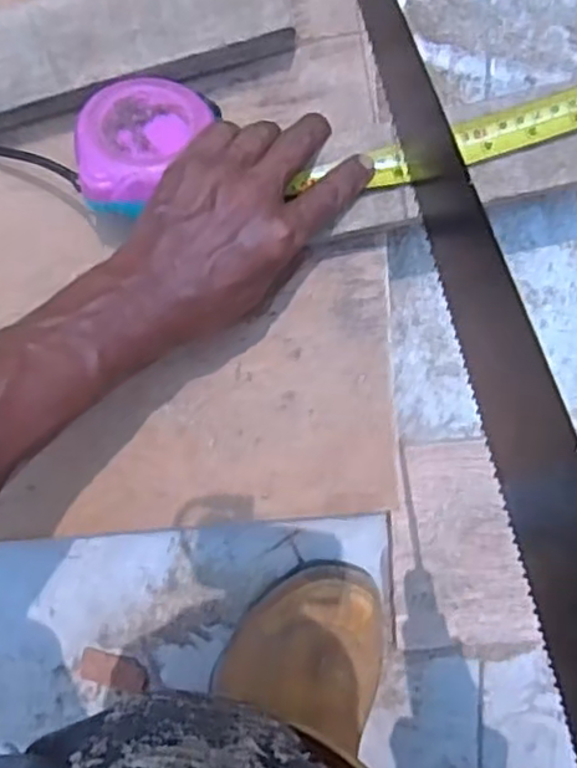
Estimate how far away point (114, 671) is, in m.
0.562
